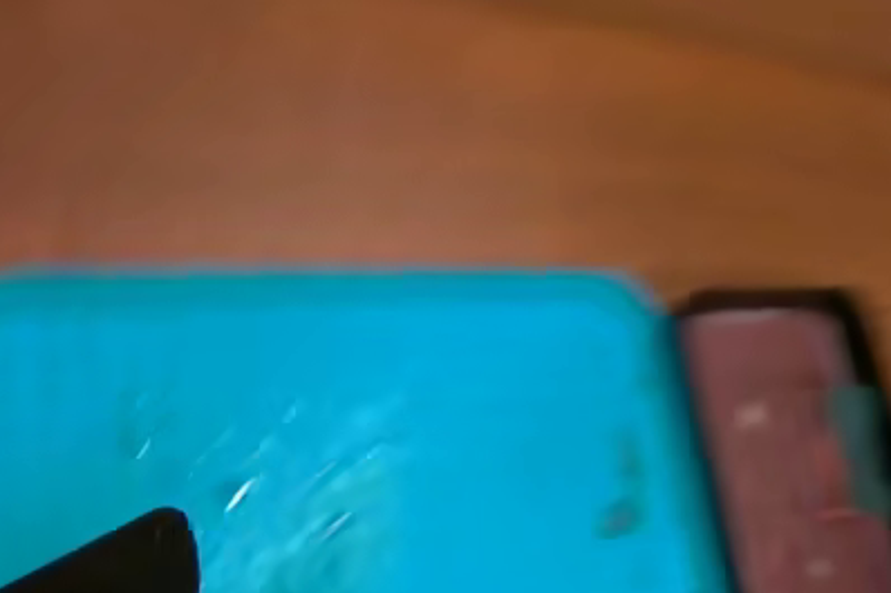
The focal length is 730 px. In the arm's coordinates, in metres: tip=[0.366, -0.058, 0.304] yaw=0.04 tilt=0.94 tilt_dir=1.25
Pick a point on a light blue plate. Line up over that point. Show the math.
Light blue plate: pixel (408, 433)
Where the gripper would land: (264, 581)
Offset right in the image ≈ 0.064 m
Offset up in the image ≈ 0.079 m
Image right, in the arm's axes = (cos(yaw), sin(yaw)) = (cos(0.04), sin(0.04)) = (0.999, 0.040)
Image up, in the arm's axes = (-sin(yaw), cos(yaw)) = (-0.040, 0.999)
Move = offset right * image right + offset up * image up = 0.064 * (0.999, 0.040) + 0.079 * (-0.040, 0.999) = (0.061, 0.081) m
Goal = tip + move = (0.366, -0.058) + (0.061, 0.081) = (0.427, 0.023) m
Distance to move = sqrt(0.061^2 + 0.081^2) = 0.101 m
Lined up to begin with (within 0.02 m)? 0.101 >= 0.02, so no
